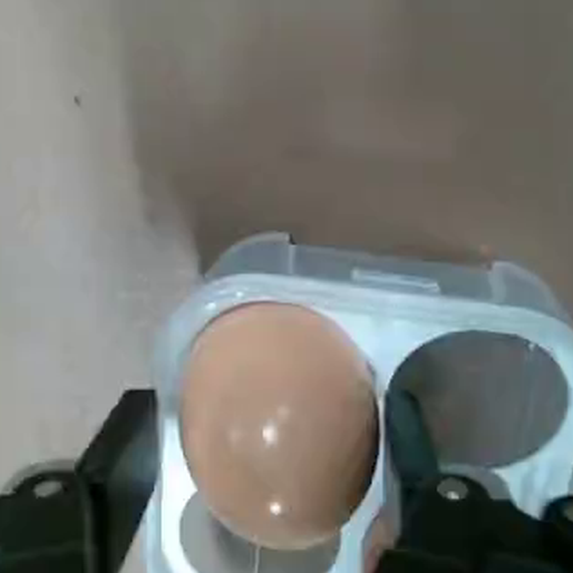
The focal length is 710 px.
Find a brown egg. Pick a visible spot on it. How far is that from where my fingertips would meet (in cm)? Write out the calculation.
Where the fingertips would meet: pixel (272, 425), depth ≈ 15.6 cm
Brown egg: pixel (276, 419), depth ≈ 13.4 cm
Ahead = object depth - fingertip depth = 13.4 - 15.6 = -2.2 cm
Right of the fingertips ≈ 0.2 cm
Down from the fingertips ≈ -0.8 cm
Total distance = sqrt(ahead^2 + right^2 + down^2) = sqrt((-2.2)^2 + 0.2^2 + (-0.8)^2) = 2.3 cm
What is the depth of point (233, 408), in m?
0.136
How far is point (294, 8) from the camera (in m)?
0.167
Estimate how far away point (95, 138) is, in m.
0.181
